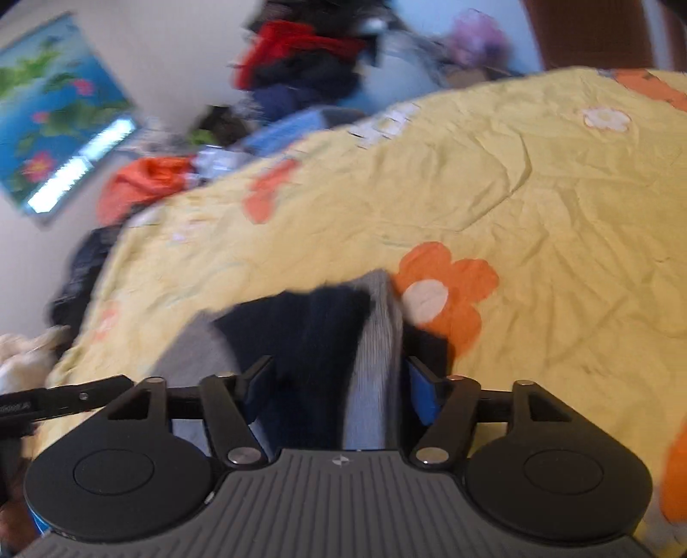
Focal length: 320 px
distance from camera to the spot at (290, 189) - 40 centimetres
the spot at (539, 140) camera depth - 23 centimetres
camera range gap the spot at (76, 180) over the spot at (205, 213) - 106 centimetres
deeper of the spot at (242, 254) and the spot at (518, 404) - the spot at (242, 254)
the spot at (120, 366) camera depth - 36 centimetres
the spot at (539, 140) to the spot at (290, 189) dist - 30 centimetres
